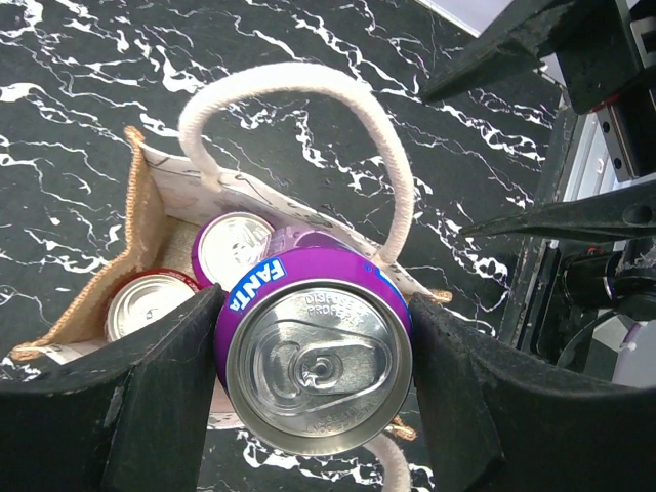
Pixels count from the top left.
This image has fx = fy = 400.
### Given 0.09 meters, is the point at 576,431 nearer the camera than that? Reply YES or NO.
YES

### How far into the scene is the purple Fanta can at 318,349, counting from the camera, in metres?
0.114 meters

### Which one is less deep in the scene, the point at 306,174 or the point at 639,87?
The point at 639,87

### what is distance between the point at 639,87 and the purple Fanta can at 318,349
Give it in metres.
0.180 meters

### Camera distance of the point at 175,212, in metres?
0.340 meters

